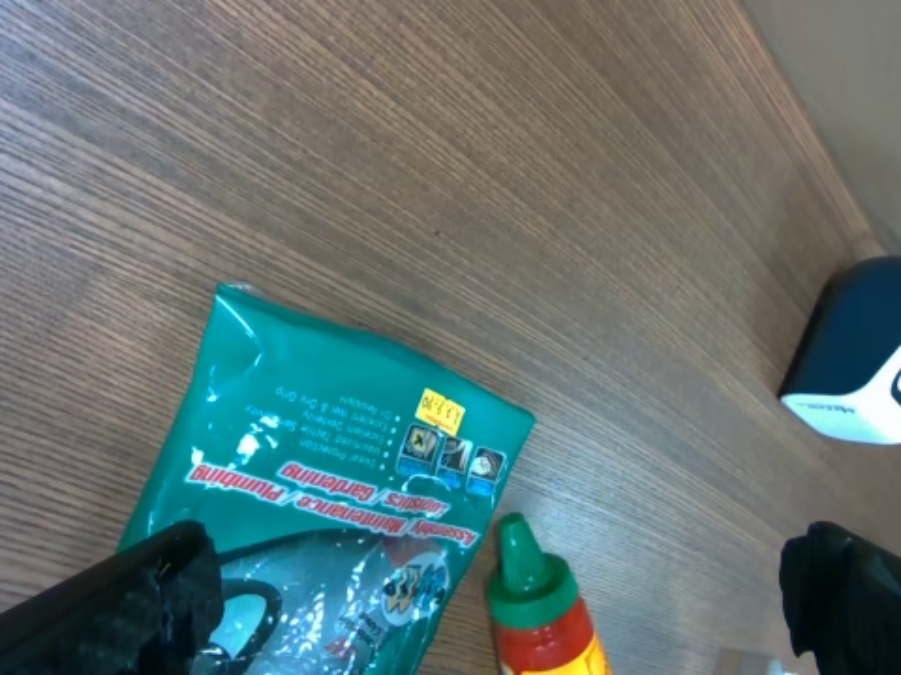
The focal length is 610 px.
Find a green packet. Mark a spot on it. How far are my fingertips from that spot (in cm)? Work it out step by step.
Where the fingertips would meet: pixel (504, 554), depth ≈ 9.5 cm
Green packet: pixel (340, 456), depth ≈ 21.8 cm
Ahead = object depth - fingertip depth = 21.8 - 9.5 = 12.3 cm
Right of the fingertips ≈ -6.0 cm
Down from the fingertips ≈ 0.8 cm
Total distance = √(ahead² + right² + down²) = √(12.3² + (-6.0)² + 0.8²) = 13.7 cm
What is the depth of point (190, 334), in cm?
20.1
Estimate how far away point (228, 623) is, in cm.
20.8
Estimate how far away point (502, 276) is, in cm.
26.7
